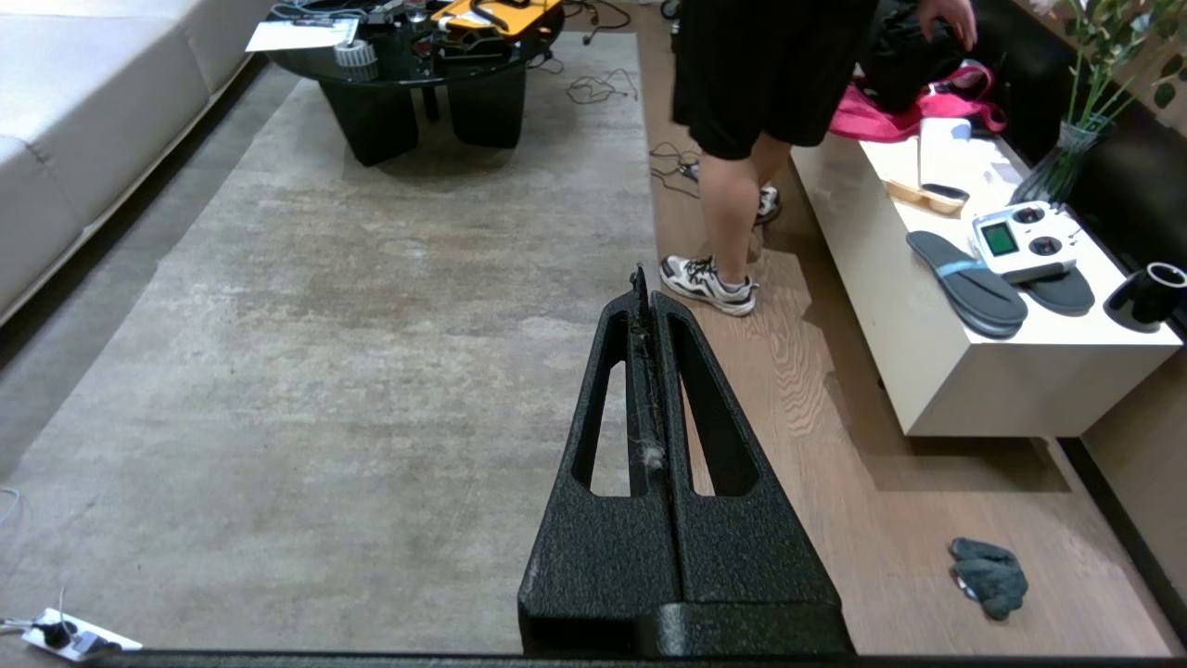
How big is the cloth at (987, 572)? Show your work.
Physical size ≈ 11.8 cm
Edge pixels: (965, 595), (1009, 550)
Size in pixels = sqrt((1009 - 965)^2 + (595 - 550)^2) = 63 px
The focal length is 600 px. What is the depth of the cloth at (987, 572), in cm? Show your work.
Depth = focal length * physical size / size in pixels = 600 * 11.8 / 63 = 112.4 cm
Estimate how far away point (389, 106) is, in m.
1.942
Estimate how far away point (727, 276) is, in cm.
157.8
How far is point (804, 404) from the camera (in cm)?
142.8
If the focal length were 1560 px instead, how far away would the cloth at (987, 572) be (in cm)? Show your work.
Depth = focal length * physical size / size in pixels = 1560 * 11.8 / 63 = 292.2 cm
